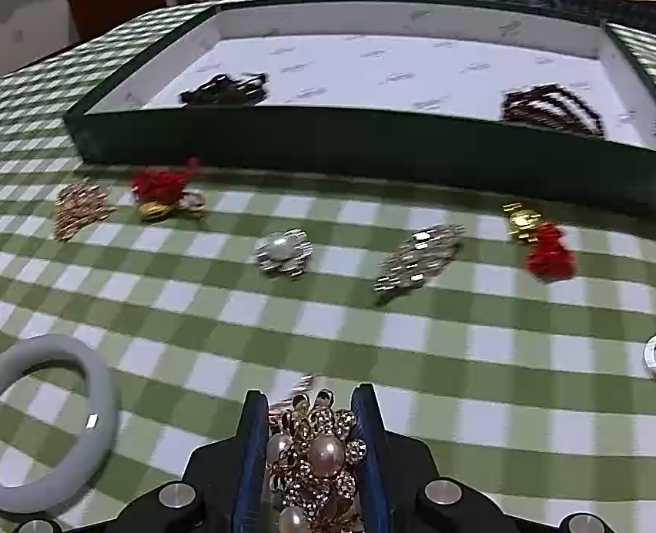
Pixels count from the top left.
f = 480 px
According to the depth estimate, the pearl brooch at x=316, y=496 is 10.5 centimeters from the camera.
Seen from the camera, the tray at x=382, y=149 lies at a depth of 20.1 centimeters.
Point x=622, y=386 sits 12.9 centimeters from the camera.
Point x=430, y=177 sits 20.5 centimeters from the camera.
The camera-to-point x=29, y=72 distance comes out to 44.4 centimeters.
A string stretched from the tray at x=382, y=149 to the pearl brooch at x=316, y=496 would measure 14.6 centimeters.
